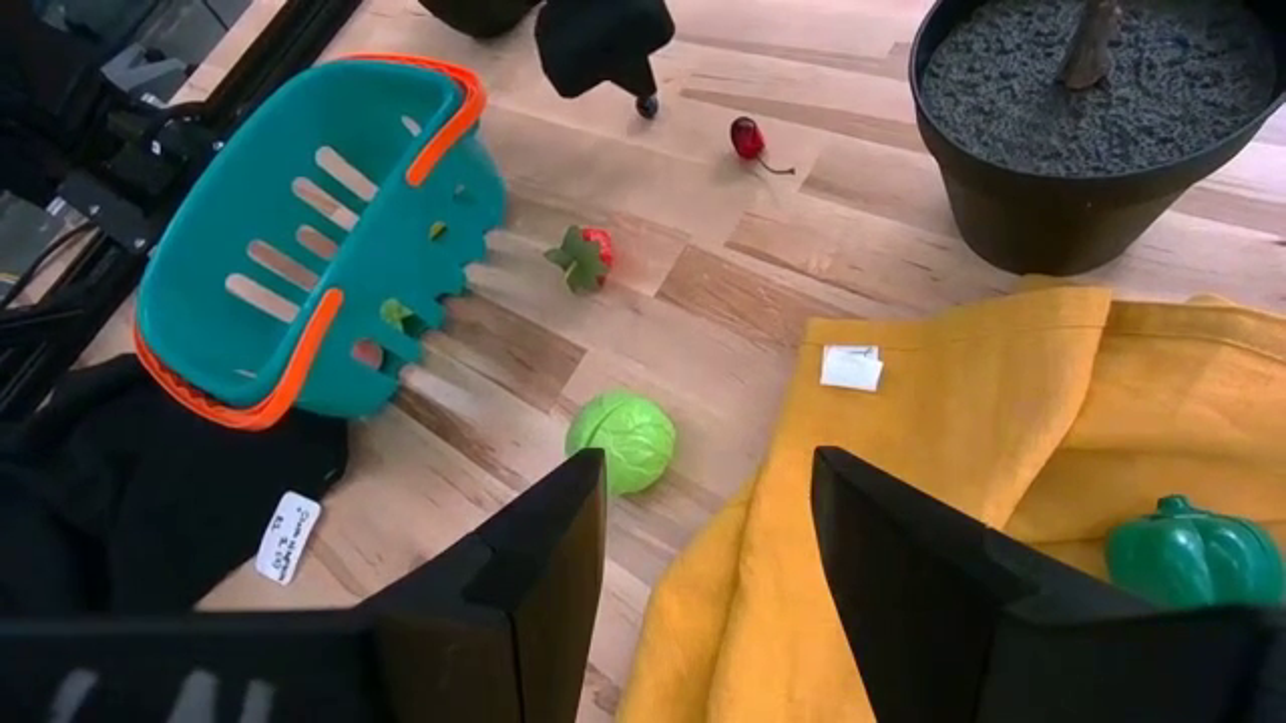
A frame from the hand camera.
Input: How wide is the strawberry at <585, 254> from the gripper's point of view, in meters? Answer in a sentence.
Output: A gripper closing on the strawberry at <585, 254> needs an opening of about 0.031 metres.
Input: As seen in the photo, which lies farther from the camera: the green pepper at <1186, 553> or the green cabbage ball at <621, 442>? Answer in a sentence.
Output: Of the green pepper at <1186, 553> and the green cabbage ball at <621, 442>, the more remote from the camera is the green cabbage ball.
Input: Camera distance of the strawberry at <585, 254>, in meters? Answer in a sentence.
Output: As far as I can tell, the strawberry at <585, 254> is 0.366 metres from the camera.
